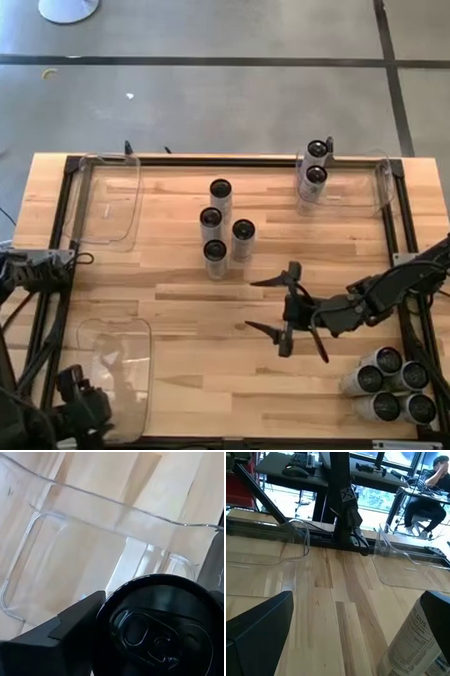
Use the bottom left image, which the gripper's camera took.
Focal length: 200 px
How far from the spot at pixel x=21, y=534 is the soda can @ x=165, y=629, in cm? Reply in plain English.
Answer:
Between the soda can @ x=165, y=629 and the spot at pixel x=21, y=534, the distance is 26 cm.
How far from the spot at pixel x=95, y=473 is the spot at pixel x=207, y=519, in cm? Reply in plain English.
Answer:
Between the spot at pixel x=207, y=519 and the spot at pixel x=95, y=473, the distance is 16 cm.
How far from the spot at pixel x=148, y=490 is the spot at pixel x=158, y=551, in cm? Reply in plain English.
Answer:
Between the spot at pixel x=158, y=551 and the spot at pixel x=148, y=490, the distance is 8 cm.
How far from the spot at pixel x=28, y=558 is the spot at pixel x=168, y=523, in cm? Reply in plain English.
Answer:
Between the spot at pixel x=168, y=523 and the spot at pixel x=28, y=558, the distance is 19 cm.
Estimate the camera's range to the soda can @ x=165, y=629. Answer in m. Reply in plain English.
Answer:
Looking through the camera, the soda can @ x=165, y=629 is about 0.07 m away.
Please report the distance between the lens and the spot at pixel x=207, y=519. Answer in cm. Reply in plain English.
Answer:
Along the camera's viewing axis, the spot at pixel x=207, y=519 is 25 cm out.
